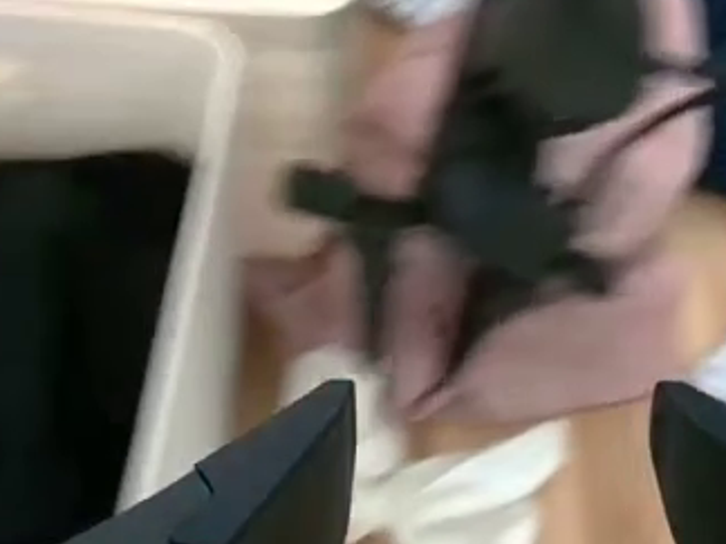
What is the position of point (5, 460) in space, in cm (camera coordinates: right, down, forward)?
(-14.7, 7.8, 31.4)

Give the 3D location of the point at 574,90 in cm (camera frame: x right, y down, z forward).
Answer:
(8.0, -6.8, 26.7)

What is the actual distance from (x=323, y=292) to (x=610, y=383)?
20.0 cm

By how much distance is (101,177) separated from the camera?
37.2 cm

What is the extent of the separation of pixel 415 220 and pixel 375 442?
150 millimetres

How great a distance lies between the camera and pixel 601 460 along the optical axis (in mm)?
443

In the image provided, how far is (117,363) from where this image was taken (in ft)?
1.092

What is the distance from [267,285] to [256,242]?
0.030 m

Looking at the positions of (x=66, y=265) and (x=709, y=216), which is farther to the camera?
(x=709, y=216)

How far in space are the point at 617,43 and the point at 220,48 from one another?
177mm

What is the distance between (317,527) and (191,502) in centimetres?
2.0

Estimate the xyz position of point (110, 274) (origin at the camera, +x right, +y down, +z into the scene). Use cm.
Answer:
(-11.3, 0.1, 34.1)

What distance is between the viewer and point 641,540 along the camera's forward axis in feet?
1.359

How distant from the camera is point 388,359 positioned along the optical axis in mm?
442

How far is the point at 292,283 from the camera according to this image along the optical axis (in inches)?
19.61

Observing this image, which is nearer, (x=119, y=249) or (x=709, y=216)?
(x=119, y=249)

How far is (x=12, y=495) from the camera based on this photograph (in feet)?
1.015

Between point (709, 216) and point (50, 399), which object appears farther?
point (709, 216)

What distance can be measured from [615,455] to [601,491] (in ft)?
0.087

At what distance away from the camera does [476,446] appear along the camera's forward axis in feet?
1.455

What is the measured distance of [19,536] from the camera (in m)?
0.302
